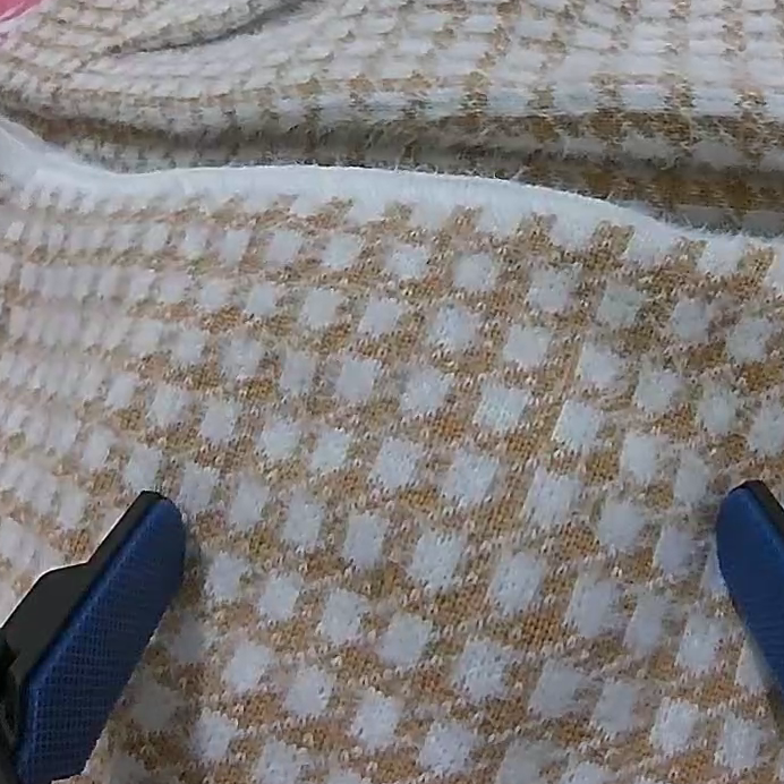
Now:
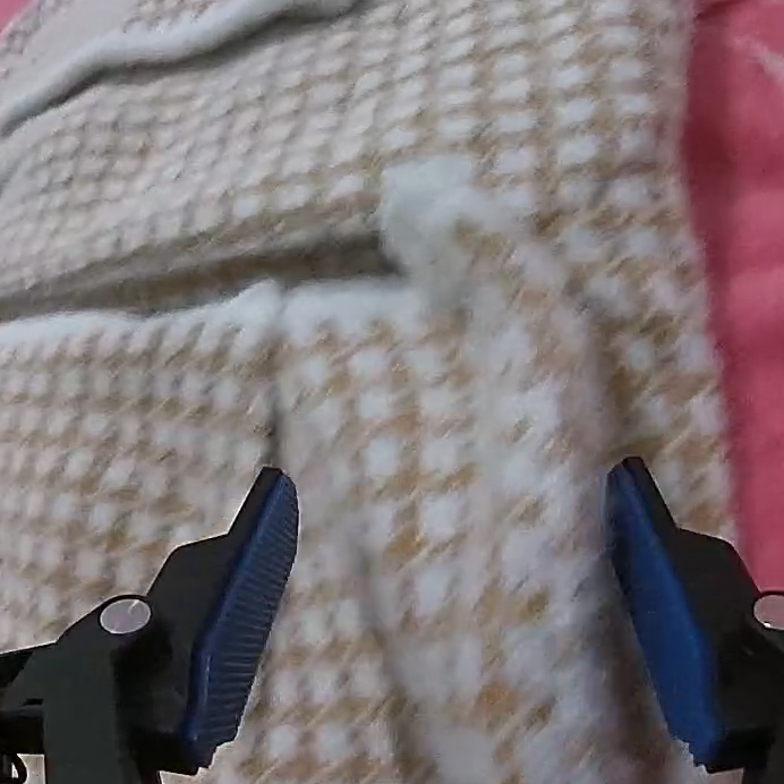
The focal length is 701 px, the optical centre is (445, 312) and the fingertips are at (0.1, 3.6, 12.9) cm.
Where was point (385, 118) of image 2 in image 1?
out of view
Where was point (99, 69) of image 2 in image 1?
out of view
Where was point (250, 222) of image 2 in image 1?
out of view
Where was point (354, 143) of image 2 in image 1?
out of view
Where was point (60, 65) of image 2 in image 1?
out of view
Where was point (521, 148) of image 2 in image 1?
out of view
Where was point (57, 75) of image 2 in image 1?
out of view
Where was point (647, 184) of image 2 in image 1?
out of view
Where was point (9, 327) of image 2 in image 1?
[377, 175]
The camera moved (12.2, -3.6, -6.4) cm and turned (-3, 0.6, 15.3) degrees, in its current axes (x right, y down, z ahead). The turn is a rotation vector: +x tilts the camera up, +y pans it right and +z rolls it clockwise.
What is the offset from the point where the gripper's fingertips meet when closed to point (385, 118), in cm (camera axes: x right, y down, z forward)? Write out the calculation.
Match in image 1: out of view, so can't triangulate
Depth ≈ 16.7 cm
Right of the camera ≈ -1.5 cm
Down from the camera ≈ -4.8 cm
Offset = (right, down, depth) - fingertips = (-1.5, -4.8, 16.7) - (0.1, 3.6, 12.9) = (-1.6, -8.4, 3.8) cm
Between the fingers? no
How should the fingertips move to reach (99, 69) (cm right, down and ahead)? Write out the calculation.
Match in image 1: out of view, so can't triangulate
Depth ≈ 23.9 cm
Right of the camera ≈ -13.6 cm
Down from the camera ≈ -9.5 cm
Offset = (right, down, depth) - fingertips = (-13.6, -9.5, 23.9) - (0.1, 3.6, 12.9) = (-13.7, -13.1, 11.0) cm
Between the fingers? no
